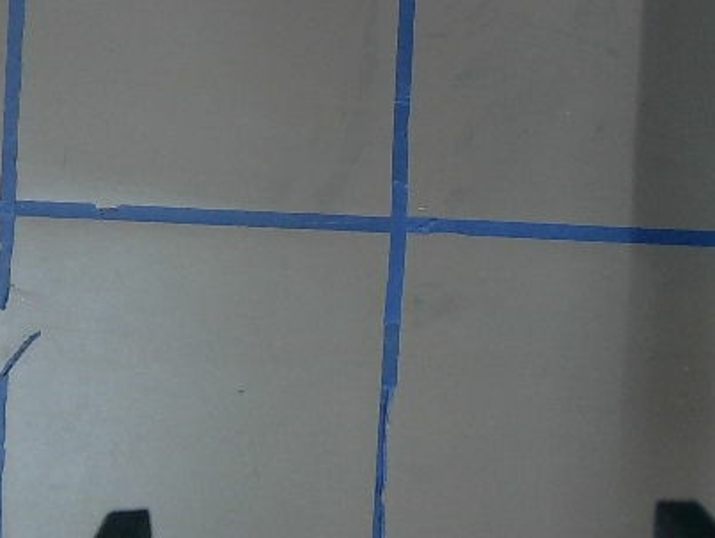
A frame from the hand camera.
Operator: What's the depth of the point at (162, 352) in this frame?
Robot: Approximately 52.5 centimeters.
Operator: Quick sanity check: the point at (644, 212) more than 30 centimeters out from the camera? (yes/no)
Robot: yes
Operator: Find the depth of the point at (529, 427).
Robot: 53.6 centimeters from the camera.
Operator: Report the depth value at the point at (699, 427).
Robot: Approximately 53.9 centimeters.
